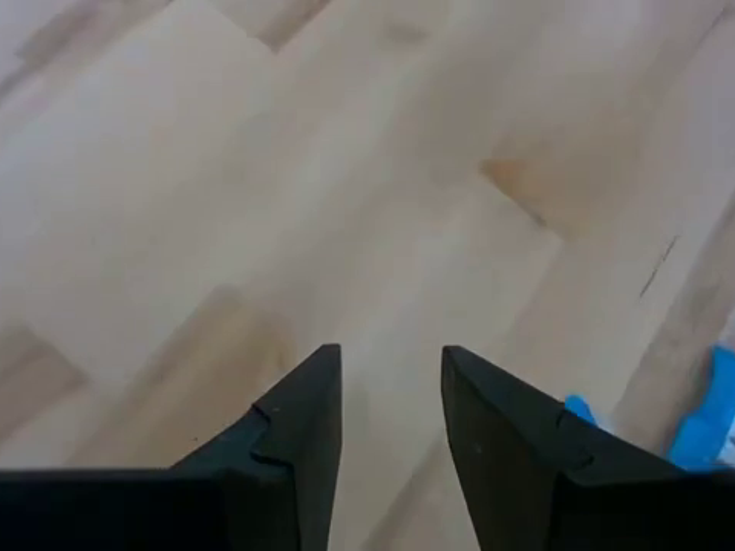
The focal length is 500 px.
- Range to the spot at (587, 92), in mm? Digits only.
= 208
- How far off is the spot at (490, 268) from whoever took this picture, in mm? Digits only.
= 180
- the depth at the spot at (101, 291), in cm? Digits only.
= 15.2
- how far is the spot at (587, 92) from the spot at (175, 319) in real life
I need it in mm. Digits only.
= 184
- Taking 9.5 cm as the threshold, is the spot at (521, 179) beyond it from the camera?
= yes
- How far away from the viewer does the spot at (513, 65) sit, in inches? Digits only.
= 8.1
